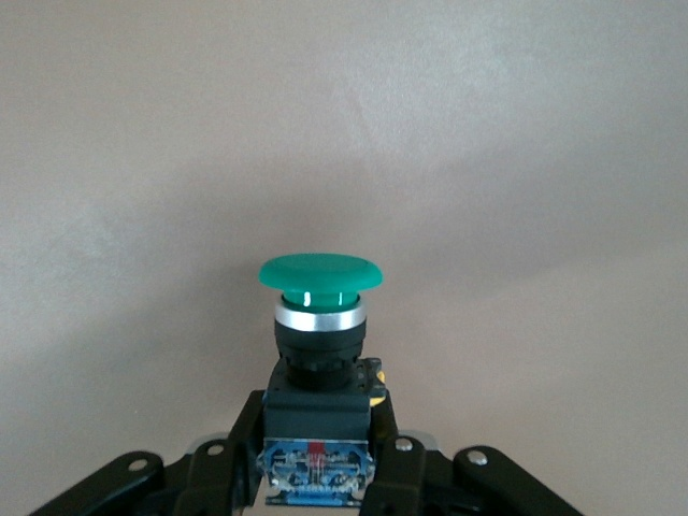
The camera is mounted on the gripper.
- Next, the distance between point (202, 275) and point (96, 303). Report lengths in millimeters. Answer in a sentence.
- The real-world distance between point (202, 275) and point (96, 303) is approximately 69 millimeters.
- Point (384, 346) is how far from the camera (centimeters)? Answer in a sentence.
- The range from the camera to point (384, 346) is 26.6 centimeters.
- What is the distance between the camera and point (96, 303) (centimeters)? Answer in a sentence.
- The camera sees point (96, 303) at a depth of 25.5 centimeters.
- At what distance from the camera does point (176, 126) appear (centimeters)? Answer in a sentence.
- Point (176, 126) lies at roughly 23.1 centimeters from the camera.
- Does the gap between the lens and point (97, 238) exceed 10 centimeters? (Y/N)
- Y
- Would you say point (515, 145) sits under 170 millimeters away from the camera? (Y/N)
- N
